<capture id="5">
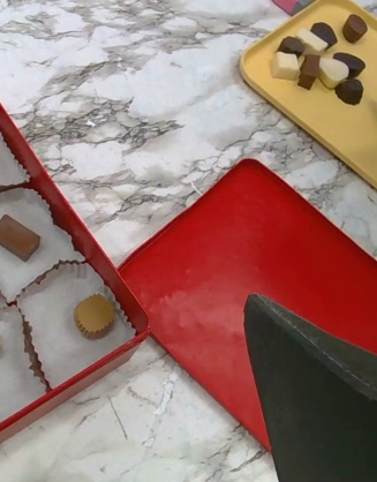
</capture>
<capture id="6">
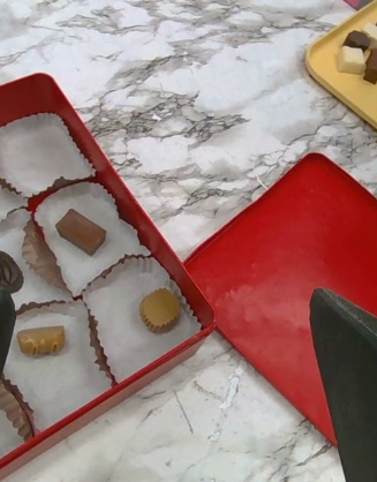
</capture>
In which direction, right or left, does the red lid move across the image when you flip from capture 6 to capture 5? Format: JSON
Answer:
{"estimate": "left"}
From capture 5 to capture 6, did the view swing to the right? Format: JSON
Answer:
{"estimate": "no"}
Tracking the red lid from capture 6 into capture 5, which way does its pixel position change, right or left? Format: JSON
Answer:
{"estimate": "left"}
